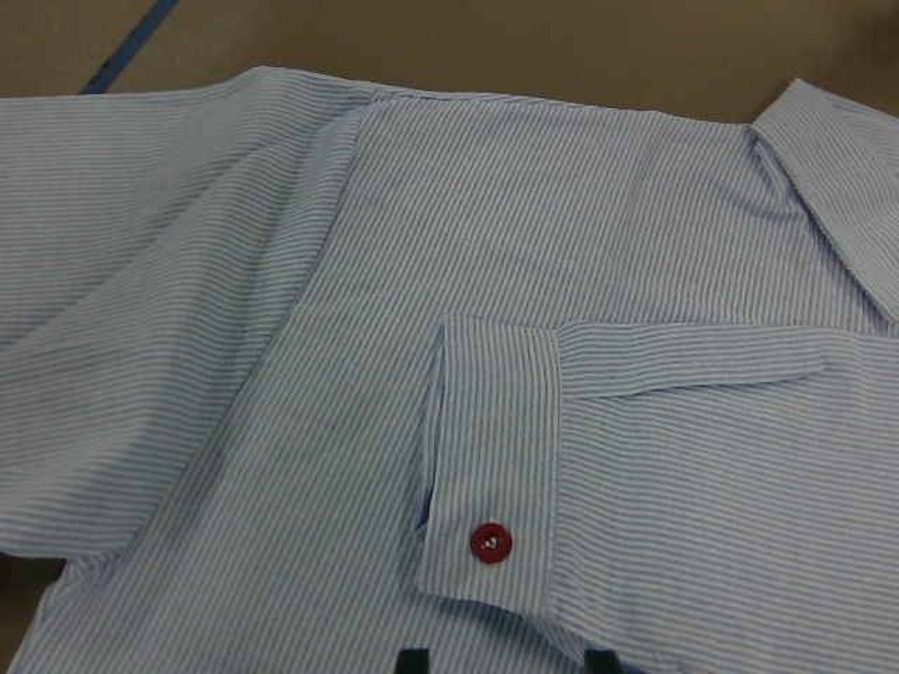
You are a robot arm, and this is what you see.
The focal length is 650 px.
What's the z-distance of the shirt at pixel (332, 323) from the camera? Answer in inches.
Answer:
It's about 10.0 in away.
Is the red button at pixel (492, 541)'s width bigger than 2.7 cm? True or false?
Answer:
false
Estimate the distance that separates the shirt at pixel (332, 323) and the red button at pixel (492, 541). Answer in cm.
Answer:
~10.1 cm
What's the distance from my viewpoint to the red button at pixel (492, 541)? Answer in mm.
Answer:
Depth: 218 mm.
